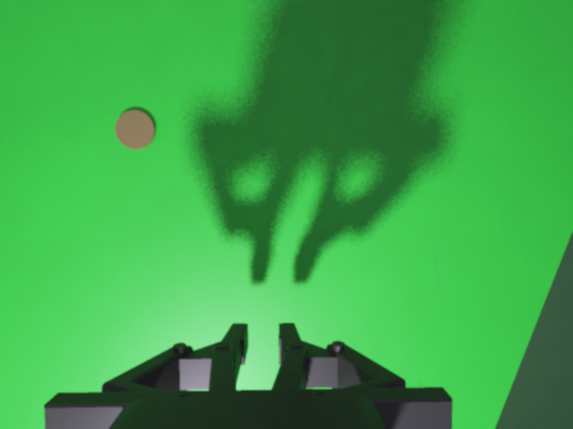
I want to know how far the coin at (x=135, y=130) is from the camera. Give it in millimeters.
Roughly 154 mm from the viewpoint.

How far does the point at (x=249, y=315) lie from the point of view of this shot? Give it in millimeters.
I'd estimate 165 mm.

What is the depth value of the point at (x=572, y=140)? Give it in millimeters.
Its depth is about 162 mm.

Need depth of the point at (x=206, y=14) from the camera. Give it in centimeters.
It's about 15.3 cm away.

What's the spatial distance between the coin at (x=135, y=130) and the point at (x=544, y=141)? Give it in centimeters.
About 20.3 cm, straight-line.

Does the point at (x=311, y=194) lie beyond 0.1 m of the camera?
yes

